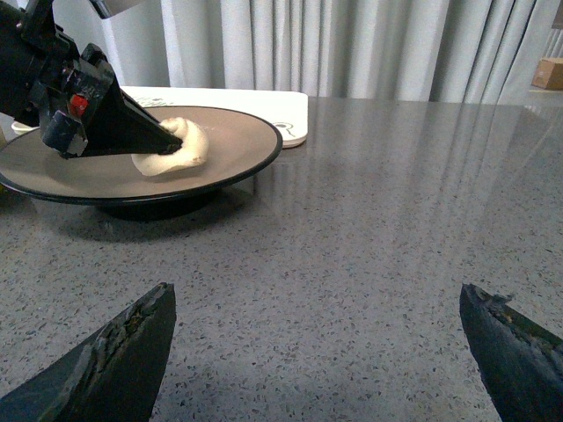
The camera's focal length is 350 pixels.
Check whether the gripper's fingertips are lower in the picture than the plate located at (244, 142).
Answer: yes
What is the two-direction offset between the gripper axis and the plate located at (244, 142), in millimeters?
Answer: left by 43 mm / down by 34 mm
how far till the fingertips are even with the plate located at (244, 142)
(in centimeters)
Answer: about 23.7 cm
